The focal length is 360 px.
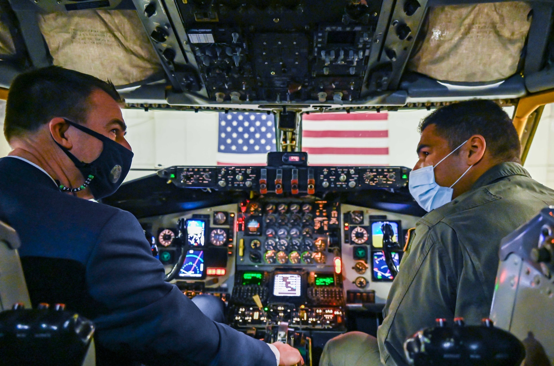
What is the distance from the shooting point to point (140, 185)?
302cm

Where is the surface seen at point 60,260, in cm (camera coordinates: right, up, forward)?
(-54, -19, 90)

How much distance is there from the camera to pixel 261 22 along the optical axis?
2137 mm

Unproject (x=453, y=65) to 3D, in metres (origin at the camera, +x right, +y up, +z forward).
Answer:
(1.23, 0.82, 2.54)

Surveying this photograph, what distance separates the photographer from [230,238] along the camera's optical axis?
331 cm

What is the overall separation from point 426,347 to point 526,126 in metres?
3.10

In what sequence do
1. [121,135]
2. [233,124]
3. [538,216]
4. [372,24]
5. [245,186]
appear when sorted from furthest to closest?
[233,124] > [245,186] > [372,24] > [121,135] > [538,216]

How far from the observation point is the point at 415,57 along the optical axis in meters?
2.52

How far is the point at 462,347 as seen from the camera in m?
0.59

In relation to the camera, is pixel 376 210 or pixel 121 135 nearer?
pixel 121 135

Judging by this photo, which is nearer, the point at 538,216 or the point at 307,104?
the point at 538,216

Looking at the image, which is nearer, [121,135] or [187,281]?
[121,135]

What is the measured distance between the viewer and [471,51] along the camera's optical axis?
243 cm

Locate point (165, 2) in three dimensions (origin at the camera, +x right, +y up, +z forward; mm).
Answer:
(-625, 1013, 2041)

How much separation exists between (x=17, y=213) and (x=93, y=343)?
1.27ft

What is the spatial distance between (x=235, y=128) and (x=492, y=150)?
17.0ft

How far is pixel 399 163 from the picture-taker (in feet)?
22.4

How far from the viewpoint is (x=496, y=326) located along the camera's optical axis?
0.76m

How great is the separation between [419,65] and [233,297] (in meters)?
2.27

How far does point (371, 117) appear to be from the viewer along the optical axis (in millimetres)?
6406

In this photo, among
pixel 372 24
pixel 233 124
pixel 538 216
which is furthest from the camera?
pixel 233 124

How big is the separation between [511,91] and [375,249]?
1.61m

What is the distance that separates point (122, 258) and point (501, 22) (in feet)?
8.30
